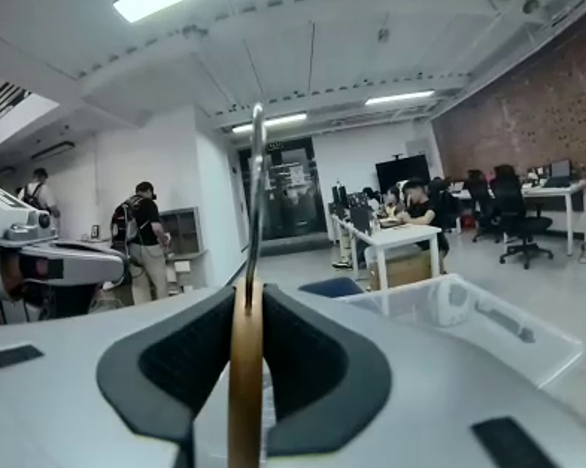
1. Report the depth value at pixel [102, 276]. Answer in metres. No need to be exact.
That's 0.18 metres.
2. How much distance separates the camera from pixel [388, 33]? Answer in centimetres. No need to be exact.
About 186 centimetres.
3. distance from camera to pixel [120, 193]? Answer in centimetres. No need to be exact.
279 centimetres or so.
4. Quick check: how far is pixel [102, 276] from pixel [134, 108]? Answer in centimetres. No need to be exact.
348 centimetres or so.
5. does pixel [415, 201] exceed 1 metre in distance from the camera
yes
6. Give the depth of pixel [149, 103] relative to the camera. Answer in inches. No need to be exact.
It's 93 inches away.
